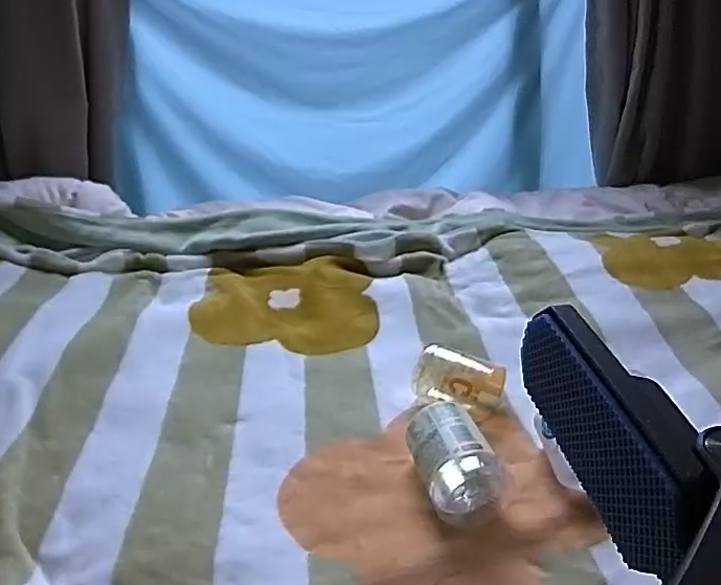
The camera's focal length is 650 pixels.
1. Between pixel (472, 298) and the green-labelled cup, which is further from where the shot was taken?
Pixel (472, 298)
